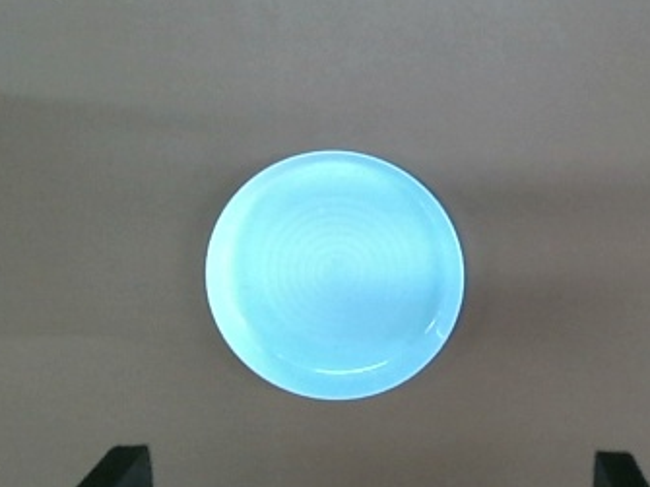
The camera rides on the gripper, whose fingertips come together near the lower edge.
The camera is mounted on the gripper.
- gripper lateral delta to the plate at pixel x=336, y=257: 54 mm to the left
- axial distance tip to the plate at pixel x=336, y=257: 392 mm
